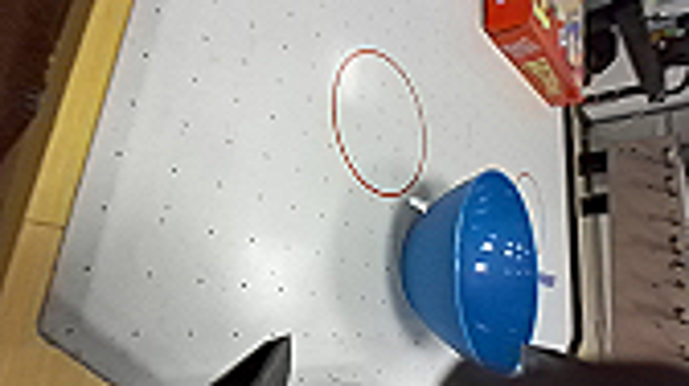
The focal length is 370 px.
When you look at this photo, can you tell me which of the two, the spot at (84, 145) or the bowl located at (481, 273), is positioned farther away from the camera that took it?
the bowl located at (481, 273)
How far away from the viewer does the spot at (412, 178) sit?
34.3 centimeters
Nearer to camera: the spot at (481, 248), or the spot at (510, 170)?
the spot at (481, 248)
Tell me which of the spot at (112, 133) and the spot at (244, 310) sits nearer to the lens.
the spot at (112, 133)
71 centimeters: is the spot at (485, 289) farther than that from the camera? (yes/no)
no
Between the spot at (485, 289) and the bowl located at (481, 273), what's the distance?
1.6 centimeters
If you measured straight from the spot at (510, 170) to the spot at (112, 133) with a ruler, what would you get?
49.7 centimeters
